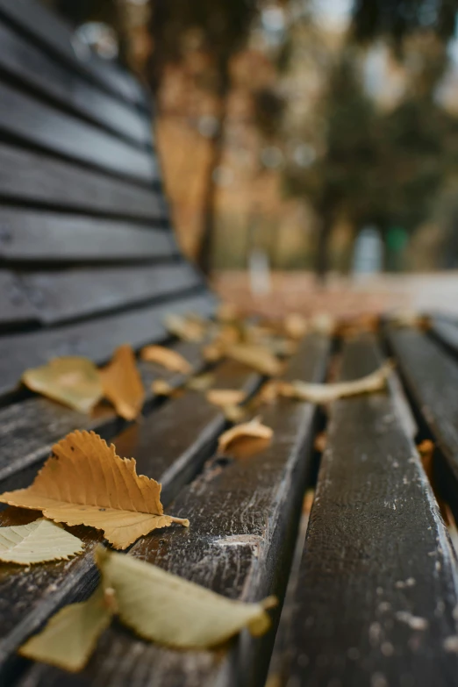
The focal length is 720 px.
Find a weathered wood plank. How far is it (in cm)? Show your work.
Location: (96, 289)
Edge pixels: (2, 298), (200, 277)
Span in pixels = sqrt((200 - 2)^2 + (298 - 277)^2) = 199 px
True span: about 28.0 cm
Depth = focal length * true span / span in pixels = 720 * 28.0 / 199 = 101.3 cm
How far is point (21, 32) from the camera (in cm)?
104.7
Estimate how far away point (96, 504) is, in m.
0.527
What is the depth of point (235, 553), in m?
0.472
